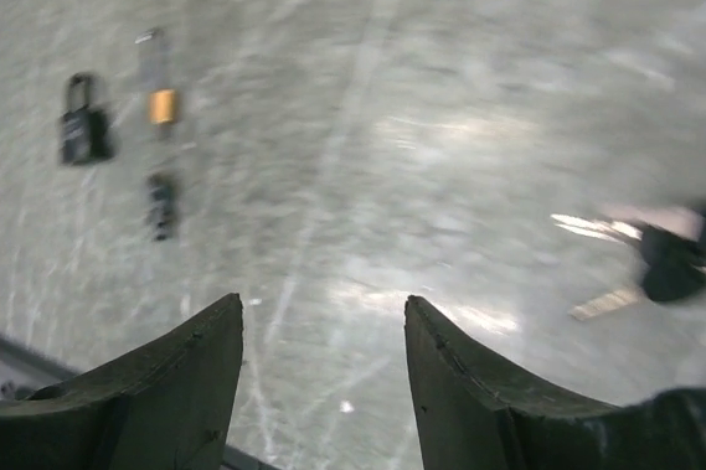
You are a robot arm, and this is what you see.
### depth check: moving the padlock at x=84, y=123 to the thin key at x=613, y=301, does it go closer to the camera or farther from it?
closer

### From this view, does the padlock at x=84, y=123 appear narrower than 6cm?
yes

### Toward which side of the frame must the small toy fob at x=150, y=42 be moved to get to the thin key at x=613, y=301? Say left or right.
right

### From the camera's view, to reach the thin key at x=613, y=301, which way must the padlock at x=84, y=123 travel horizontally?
right

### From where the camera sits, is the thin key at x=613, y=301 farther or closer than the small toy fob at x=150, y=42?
closer

